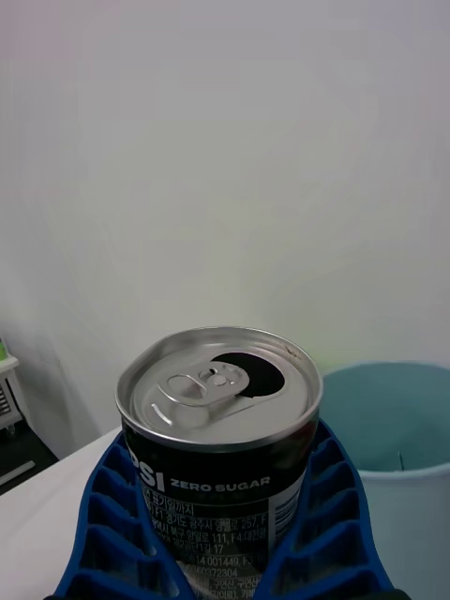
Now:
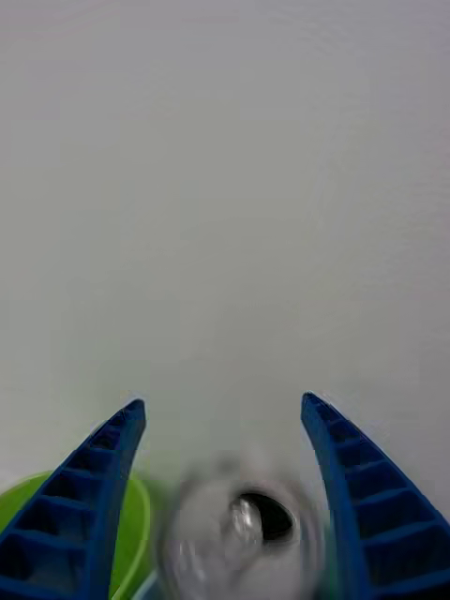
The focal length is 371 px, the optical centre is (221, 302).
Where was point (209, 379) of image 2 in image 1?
[345, 276]
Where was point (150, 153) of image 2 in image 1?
[310, 136]
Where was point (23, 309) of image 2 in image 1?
[222, 249]
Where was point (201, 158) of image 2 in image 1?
[341, 135]
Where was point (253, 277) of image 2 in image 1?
[374, 203]
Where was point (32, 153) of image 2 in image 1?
[237, 147]
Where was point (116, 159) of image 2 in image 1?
[289, 143]
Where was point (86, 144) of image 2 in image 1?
[271, 137]
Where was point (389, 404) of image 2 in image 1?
out of view
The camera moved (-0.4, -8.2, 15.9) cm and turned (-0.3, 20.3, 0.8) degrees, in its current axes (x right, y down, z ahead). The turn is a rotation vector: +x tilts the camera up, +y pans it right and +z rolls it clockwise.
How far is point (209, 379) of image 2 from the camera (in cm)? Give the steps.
In image 1: (345, 276)
Lens distortion: small
Without the rotation = (345, 276) rotated by (0.3, -20.3, -0.8) degrees = (209, 275)
Shift in y = 275 − 379 = -104 px
Pixels from centre = 275 − 302 = -27 px
Depth = (focal length × move down − pixels from centre × move ahead) ÷ shift = (371 × (-8.2) − (-27) × 15.9) ÷ (-104) = (-3042.2 − (-429.3)) ÷ (-104) = -2612.9 ÷ (-104) = 25.1 cm
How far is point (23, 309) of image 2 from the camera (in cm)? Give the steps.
In image 1: (222, 249)
Lens distortion: small
Without the rotation = (222, 249) rotated by (0.3, -20.3, -0.8) degrees = (84, 244)
Shift in y = 244 − 309 = -65 px
Pixels from centre = 244 − 302 = -58 px
Depth = (focal length × move down − pixels from centre × move ahead) ÷ shift = (371 × (-8.2) − (-58) × 15.9) ÷ (-65) = (-3042.2 − (-922.2)) ÷ (-65) = -2120 ÷ (-65) = 32.6 cm
